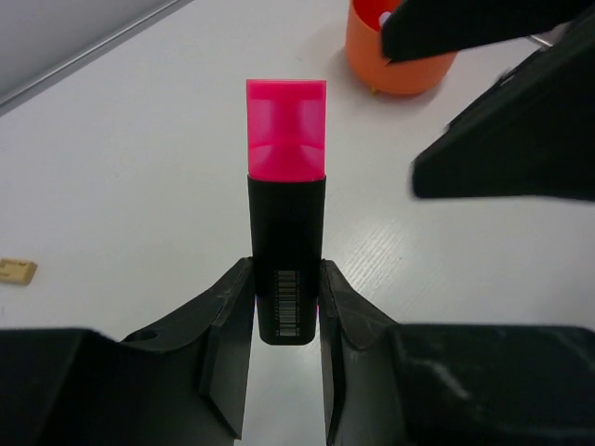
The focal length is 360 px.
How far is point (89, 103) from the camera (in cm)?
47.2
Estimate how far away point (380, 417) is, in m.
0.043
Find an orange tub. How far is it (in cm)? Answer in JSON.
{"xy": [407, 78], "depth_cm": 44.6}
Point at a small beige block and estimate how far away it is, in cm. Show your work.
Location: (17, 271)
Edge pixels: (16, 284), (19, 260)
Size in the image = sqrt((19 - 16)^2 + (284 - 260)^2) = 24 px
Real size ≈ 2.4 cm
Depth = focal length * real size / size in the image = 360 * 2.4 / 24 = 36.0 cm
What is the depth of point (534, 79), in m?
0.067
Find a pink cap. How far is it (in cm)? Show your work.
Location: (285, 109)
Edge pixels: (286, 80), (286, 181)
Size in the image = 181 - 80 = 101 px
Real size ≈ 3.1 cm
Depth = focal length * real size / size in the image = 360 * 3.1 / 101 = 11.0 cm
